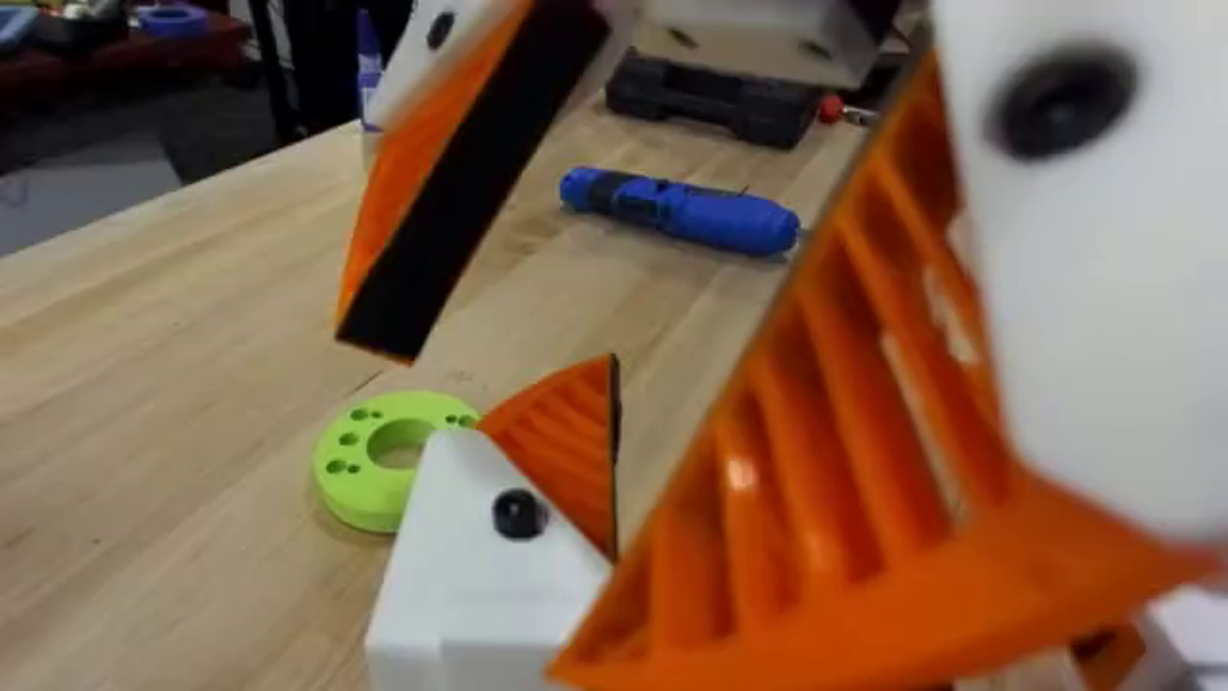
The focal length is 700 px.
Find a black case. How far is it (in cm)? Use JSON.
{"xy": [720, 95], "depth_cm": 78.2}
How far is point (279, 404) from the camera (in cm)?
41.2
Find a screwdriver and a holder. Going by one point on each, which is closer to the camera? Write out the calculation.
Screwdriver: at (684, 208), depth ≈ 57.3 cm
Holder: at (354, 488), depth ≈ 34.1 cm
Depths: 34.1 < 57.3
Closer to the camera: holder
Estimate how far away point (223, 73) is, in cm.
314.4
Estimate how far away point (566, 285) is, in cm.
53.4
